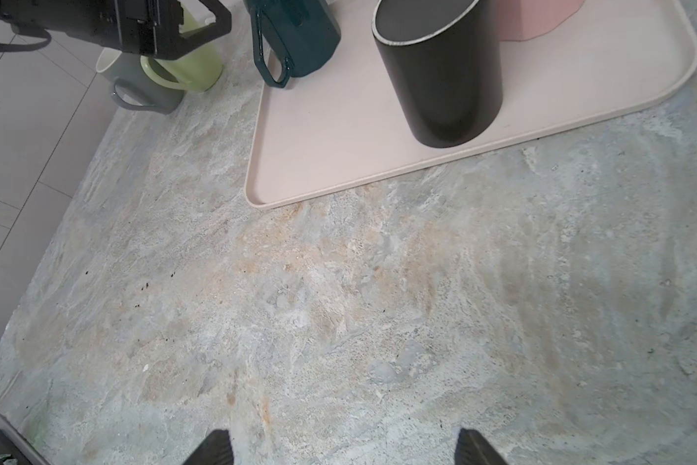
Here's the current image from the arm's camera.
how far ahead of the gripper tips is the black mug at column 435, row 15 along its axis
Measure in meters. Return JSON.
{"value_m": 0.192}
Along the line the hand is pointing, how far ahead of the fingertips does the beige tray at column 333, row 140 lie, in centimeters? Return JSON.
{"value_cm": 31.2}
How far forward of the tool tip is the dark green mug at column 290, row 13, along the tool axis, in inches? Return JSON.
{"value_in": 14.9}
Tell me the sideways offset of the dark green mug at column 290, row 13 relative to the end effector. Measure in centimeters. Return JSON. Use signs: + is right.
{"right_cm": -6.2}
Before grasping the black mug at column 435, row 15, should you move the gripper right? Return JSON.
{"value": true}
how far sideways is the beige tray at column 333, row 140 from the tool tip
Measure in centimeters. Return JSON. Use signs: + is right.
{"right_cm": -1.4}
